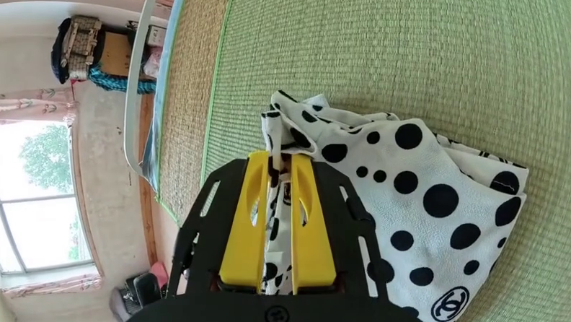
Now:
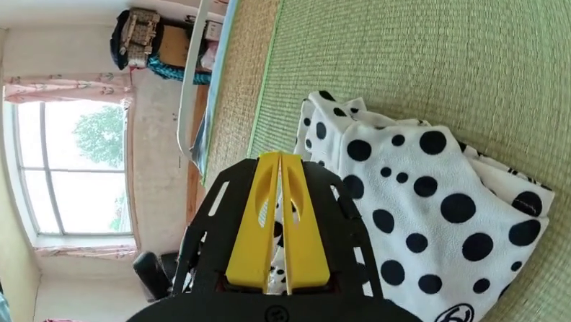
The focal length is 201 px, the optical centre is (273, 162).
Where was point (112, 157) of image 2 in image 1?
[61, 181]
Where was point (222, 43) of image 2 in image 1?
[166, 47]
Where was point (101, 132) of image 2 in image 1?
[47, 154]
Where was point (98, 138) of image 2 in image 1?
[45, 161]
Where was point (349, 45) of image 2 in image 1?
[305, 41]
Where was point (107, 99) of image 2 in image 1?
[50, 118]
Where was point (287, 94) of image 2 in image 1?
[240, 96]
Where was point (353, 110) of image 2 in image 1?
[316, 108]
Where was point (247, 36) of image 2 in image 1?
[193, 38]
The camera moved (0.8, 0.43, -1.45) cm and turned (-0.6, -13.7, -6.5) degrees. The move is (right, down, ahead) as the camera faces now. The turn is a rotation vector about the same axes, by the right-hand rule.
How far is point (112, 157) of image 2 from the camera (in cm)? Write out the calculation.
In image 1: (61, 181)
Lens distortion: too large to triangulate
Depth: about 180.9 cm
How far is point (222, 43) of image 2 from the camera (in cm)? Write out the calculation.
In image 1: (166, 47)
Lens distortion: too large to triangulate
Depth: about 45.8 cm
